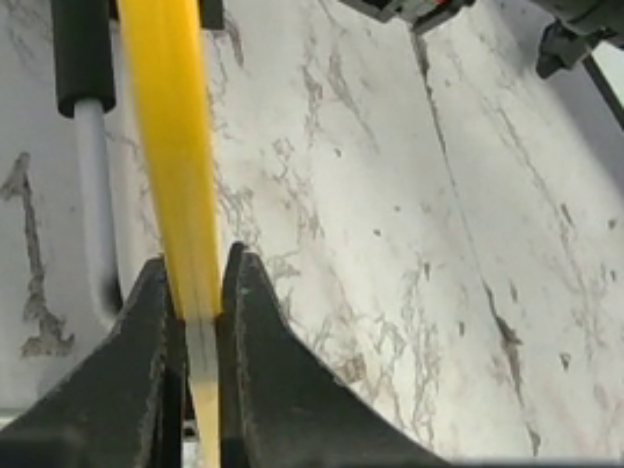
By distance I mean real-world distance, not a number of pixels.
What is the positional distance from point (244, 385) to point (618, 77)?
0.517 metres

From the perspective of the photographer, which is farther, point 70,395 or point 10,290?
point 10,290

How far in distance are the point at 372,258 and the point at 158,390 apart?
292 mm

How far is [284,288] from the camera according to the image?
334mm

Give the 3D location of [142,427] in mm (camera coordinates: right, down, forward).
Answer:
(-15, 17, 78)

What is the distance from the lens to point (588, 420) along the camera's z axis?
0.464 m

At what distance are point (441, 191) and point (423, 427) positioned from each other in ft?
0.405

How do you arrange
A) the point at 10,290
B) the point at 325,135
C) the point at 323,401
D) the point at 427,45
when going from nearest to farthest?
1. the point at 323,401
2. the point at 10,290
3. the point at 325,135
4. the point at 427,45

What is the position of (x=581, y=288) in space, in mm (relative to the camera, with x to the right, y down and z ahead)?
(144, 28, 512)

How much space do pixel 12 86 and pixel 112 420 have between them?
0.706 ft

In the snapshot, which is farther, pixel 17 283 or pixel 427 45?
pixel 427 45

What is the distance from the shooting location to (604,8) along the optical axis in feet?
0.916

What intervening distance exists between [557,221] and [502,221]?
6.3cm

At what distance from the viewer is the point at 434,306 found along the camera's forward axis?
0.402 m

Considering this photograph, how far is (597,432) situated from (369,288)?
0.543ft

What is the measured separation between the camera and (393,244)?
1.297 ft

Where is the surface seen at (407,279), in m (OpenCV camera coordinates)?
(0.039, 0.019, 0.393)

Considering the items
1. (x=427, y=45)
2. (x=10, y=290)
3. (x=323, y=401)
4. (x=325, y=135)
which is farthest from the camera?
(x=427, y=45)

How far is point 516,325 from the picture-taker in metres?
0.447

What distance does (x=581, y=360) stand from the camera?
0.482m

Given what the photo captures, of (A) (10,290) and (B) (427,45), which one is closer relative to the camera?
(A) (10,290)

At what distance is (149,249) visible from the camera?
297mm

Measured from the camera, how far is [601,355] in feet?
1.646
